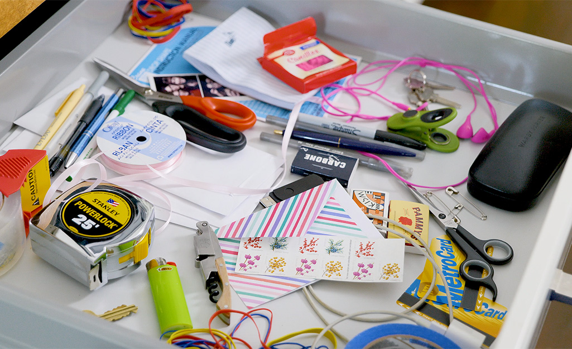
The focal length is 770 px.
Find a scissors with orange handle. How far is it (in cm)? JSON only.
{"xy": [196, 103], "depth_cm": 72.3}
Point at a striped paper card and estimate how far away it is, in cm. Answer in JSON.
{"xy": [321, 225], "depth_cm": 63.0}
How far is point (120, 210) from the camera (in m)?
0.592
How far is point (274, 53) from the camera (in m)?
0.784
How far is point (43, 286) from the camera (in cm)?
58.4
